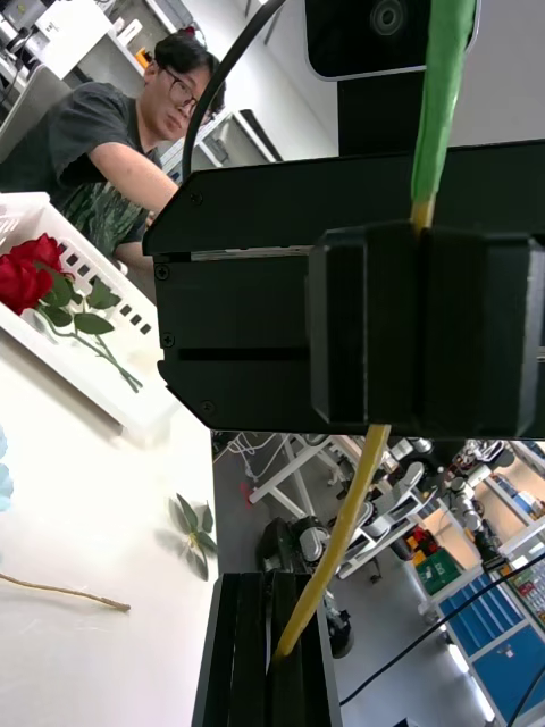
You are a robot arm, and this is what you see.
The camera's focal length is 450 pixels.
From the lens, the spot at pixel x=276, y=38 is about 486.2 centimetres away.
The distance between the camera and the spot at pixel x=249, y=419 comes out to 11.2 centimetres.
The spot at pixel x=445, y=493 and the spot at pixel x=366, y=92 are 254.4 centimetres apart.
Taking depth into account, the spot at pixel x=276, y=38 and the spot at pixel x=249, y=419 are 596.9 centimetres apart.
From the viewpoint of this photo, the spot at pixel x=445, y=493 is 236.9 centimetres away.
